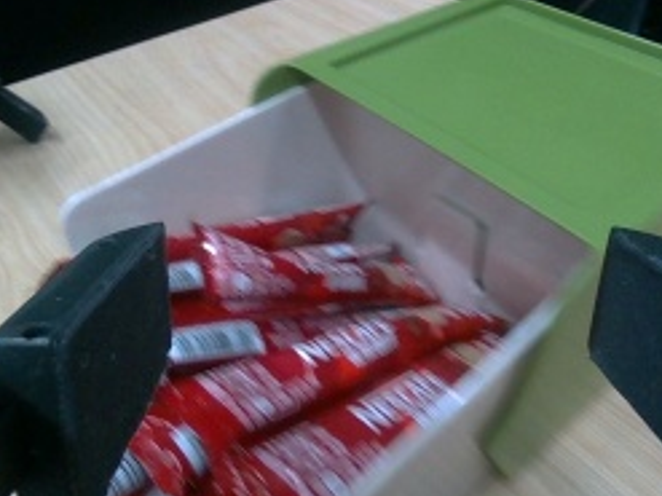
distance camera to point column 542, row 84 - 22 cm.
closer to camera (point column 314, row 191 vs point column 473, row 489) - Point column 473, row 489.
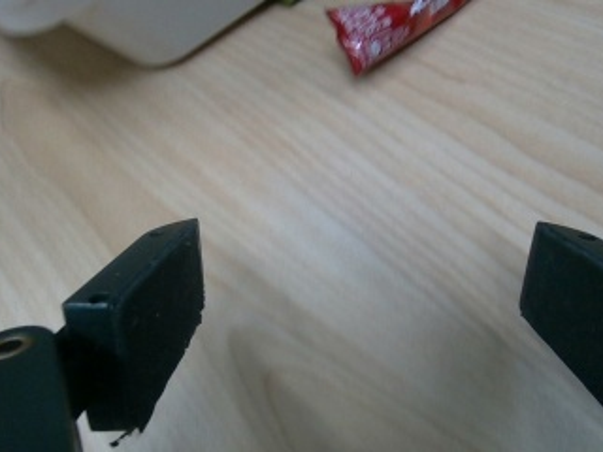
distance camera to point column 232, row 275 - 12 cm.
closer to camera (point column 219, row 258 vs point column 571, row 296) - Point column 571, row 296.
